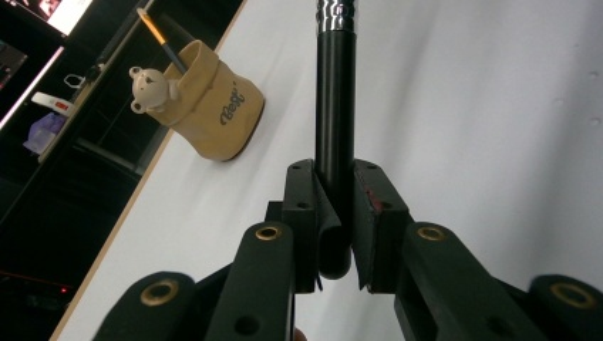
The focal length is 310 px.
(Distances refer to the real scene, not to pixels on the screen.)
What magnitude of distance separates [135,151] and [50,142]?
544mm

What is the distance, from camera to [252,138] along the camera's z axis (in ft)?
0.927

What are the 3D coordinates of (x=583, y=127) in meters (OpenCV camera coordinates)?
(0.109, -0.017, 0.118)

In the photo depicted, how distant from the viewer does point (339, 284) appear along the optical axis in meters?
0.154

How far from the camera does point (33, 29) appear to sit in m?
1.305

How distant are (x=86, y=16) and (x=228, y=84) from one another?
1.632 m

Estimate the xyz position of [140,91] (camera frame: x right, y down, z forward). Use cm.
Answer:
(-11.7, -5.7, 22.2)

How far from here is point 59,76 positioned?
4.460 ft

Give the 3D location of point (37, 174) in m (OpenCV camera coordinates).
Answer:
(-0.768, 0.008, 0.889)

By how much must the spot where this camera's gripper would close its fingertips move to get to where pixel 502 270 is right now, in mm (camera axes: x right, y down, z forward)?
(65, 30, 0)

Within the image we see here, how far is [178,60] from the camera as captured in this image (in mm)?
279

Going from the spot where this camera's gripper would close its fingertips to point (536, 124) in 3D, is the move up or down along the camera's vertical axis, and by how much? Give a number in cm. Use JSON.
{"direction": "up", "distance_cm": 2.7}

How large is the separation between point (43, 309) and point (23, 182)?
638mm

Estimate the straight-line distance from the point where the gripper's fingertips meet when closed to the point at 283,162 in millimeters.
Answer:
123

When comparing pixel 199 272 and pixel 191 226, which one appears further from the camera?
pixel 191 226

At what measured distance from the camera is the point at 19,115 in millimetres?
1246

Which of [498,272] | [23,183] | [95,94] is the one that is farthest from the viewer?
[23,183]

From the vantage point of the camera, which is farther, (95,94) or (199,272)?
(95,94)

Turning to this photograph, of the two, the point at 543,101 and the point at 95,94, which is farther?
the point at 95,94

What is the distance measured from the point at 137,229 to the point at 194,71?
0.727 feet

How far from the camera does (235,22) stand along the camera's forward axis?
49.5cm

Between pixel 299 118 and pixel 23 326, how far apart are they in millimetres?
1496

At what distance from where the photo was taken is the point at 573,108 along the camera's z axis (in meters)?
0.123

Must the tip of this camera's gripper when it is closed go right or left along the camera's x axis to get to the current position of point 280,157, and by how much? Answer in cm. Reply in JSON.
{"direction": "left", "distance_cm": 2.6}

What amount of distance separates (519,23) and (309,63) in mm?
162

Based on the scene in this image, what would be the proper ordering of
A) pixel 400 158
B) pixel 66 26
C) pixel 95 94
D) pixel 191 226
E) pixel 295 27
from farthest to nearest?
pixel 66 26, pixel 95 94, pixel 295 27, pixel 191 226, pixel 400 158

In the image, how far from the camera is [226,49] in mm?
459
